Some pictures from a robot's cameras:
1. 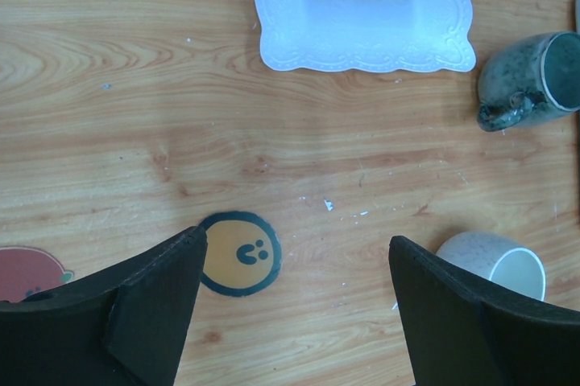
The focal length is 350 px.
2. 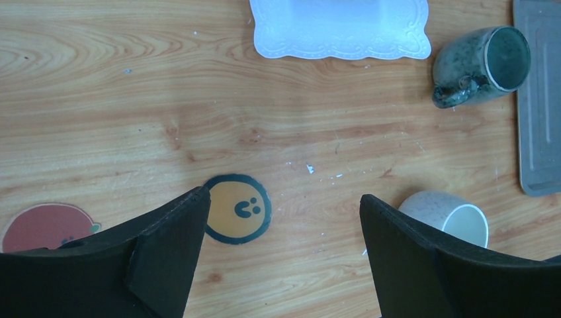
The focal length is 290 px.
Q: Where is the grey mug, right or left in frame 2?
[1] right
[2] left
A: [1]
